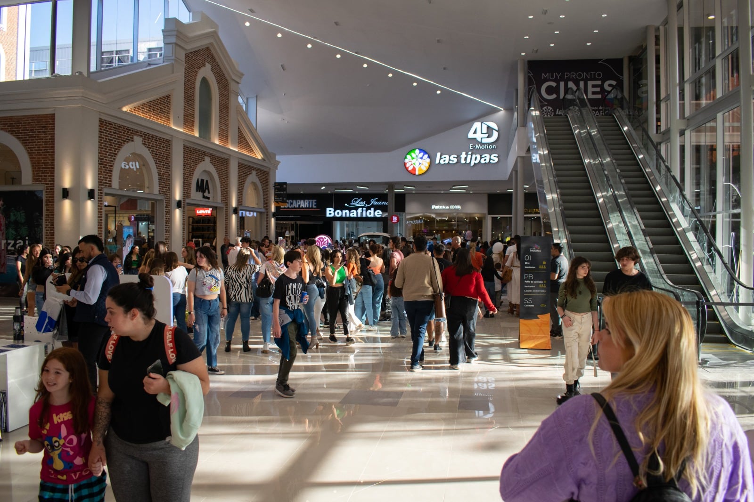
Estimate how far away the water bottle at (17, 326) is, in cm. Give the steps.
Endpoints: (18, 306), (18, 341)
Real size ~ 35.5 cm
Size in pixels = 341 - 306 = 35 px
Focal length ~ 580 px
Distance from the camera = focal length * real size / size in pixels = 580 * 35.5 / 35 = 588.3 cm
